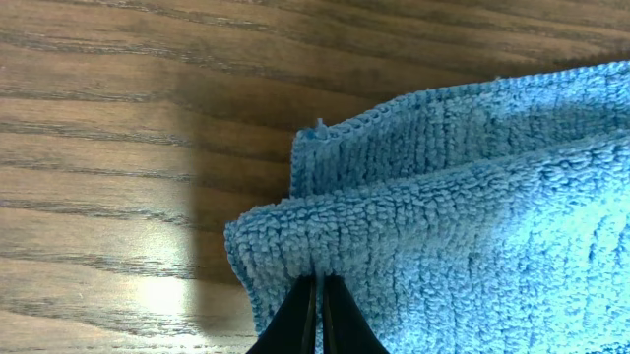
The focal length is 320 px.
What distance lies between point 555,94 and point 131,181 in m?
0.123

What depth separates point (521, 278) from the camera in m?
0.095

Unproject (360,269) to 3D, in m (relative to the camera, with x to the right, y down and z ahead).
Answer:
(0.012, 0.026, 0.091)

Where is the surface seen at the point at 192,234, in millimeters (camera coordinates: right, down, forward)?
(-36, 17, 92)

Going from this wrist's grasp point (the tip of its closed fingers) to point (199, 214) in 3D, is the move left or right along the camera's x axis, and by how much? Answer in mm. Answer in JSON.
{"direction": "left", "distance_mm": 33}

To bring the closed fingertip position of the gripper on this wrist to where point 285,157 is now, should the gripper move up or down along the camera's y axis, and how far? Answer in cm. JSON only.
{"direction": "up", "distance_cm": 3.9}

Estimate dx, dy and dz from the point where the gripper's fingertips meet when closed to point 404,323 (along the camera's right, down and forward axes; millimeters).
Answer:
(27, 10, 0)

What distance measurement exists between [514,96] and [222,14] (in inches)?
3.30

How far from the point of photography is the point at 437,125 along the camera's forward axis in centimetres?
9.0

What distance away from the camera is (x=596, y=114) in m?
0.094

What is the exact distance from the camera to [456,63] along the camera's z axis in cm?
9.2

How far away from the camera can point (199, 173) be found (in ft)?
0.293

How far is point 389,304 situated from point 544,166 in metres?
0.059

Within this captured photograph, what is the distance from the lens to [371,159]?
90mm

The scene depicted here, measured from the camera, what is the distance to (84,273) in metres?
0.091

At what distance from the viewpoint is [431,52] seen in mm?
91

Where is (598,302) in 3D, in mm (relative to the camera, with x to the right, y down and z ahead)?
(90, 40, 101)

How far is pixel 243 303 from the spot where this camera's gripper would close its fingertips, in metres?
0.023

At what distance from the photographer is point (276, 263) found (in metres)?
0.085

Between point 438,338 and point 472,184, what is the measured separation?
4.9 cm

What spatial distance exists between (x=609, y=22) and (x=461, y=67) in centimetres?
4.9

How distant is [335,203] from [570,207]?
69 mm
